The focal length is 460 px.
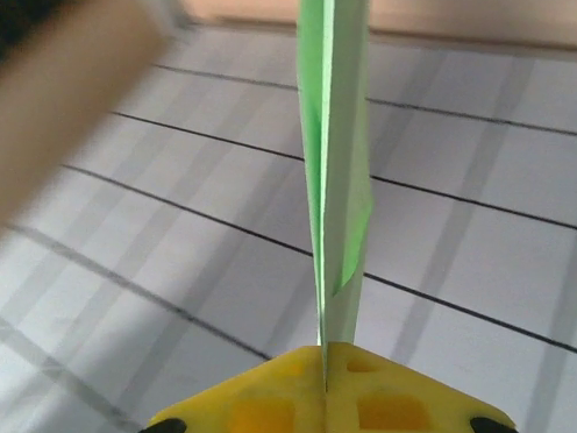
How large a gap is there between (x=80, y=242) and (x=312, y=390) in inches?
20.76

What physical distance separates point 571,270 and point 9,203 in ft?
2.158

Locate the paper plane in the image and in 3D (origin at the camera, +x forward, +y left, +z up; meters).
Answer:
(332, 151), at (0.079, -0.008, 0.011)

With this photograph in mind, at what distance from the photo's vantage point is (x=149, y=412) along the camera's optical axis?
397mm

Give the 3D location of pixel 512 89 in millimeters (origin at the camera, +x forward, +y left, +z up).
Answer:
(460, -233, 133)

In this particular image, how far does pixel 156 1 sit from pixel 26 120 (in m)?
0.279

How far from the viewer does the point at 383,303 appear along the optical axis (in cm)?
38.2

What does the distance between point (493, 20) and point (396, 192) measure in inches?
9.55

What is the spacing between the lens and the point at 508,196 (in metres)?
0.397

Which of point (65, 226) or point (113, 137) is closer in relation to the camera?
point (65, 226)

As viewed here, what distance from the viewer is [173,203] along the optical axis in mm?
529

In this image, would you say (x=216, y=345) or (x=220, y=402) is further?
(x=216, y=345)

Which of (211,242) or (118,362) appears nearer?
(118,362)

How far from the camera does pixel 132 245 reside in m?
0.512

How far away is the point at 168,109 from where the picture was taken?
632 mm

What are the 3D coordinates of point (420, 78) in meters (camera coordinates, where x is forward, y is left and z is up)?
(0.510, -0.151, 0.157)

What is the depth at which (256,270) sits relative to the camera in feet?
1.447

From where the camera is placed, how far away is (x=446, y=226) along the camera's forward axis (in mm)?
401
